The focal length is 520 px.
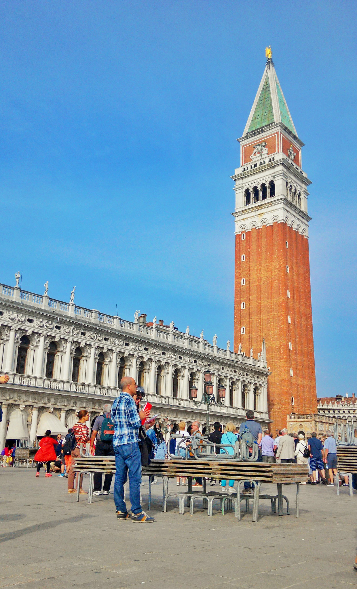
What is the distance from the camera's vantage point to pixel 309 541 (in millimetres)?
5883

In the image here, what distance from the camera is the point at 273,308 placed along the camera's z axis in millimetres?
57219

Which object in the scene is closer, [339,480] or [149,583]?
[149,583]

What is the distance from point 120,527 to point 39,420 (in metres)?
26.0

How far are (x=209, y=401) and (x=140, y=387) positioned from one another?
61.9 feet

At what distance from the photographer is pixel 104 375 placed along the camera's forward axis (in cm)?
3672

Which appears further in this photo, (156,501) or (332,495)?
(332,495)

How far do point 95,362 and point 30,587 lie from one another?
32.2 m

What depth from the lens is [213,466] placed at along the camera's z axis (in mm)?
7805

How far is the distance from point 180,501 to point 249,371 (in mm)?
44387

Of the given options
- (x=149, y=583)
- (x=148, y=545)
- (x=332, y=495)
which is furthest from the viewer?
(x=332, y=495)

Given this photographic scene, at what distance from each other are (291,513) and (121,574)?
16.7 ft

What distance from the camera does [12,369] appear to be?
3038cm

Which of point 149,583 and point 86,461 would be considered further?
point 86,461

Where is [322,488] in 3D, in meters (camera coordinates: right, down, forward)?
(4.28, 5.79, 15.47)

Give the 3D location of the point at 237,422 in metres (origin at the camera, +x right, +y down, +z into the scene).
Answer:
(5.52, 12.00, 48.75)

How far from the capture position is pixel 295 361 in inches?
2248

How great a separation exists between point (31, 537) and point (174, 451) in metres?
12.2

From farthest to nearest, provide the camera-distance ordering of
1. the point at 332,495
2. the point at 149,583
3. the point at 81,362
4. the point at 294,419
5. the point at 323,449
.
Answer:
1. the point at 294,419
2. the point at 81,362
3. the point at 323,449
4. the point at 332,495
5. the point at 149,583

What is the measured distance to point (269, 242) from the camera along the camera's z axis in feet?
193

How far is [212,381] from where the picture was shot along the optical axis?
151 ft

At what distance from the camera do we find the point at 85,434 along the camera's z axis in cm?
1207

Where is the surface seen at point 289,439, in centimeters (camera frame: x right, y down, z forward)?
(310, 406, 1450)
